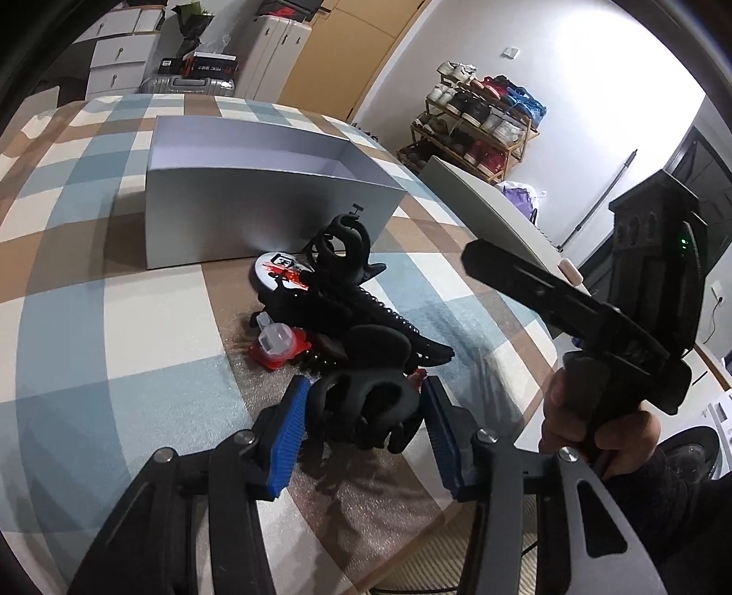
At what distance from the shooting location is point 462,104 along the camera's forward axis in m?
1.22

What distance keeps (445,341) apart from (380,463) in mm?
118

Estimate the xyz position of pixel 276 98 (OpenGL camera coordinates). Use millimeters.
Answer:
(-516, 1164, -1294)

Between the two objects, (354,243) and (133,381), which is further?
(354,243)

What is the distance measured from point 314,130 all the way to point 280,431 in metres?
0.51

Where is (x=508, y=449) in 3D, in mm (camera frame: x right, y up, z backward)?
(40, -42, -64)

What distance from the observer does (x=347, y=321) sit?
138mm

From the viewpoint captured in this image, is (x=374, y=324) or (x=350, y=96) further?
(x=350, y=96)

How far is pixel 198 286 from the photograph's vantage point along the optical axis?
0.14m

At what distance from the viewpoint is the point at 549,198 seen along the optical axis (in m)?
1.25

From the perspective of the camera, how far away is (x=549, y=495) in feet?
0.16

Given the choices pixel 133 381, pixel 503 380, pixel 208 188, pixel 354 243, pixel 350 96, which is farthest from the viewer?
pixel 350 96

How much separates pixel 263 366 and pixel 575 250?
1636mm

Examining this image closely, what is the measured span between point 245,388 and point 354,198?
13.8 cm

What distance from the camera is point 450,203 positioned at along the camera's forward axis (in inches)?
20.02

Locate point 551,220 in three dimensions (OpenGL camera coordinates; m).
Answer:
(1.007, 0.431, -1.267)

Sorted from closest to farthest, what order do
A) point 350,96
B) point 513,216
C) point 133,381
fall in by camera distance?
point 133,381 < point 513,216 < point 350,96

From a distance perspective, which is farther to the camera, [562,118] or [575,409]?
[562,118]

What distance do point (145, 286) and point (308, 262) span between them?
4.34 inches

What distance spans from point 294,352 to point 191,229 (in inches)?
3.50

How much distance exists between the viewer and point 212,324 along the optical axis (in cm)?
13.3

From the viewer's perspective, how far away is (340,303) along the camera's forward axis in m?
0.14

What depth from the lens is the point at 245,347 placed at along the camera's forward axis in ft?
0.44
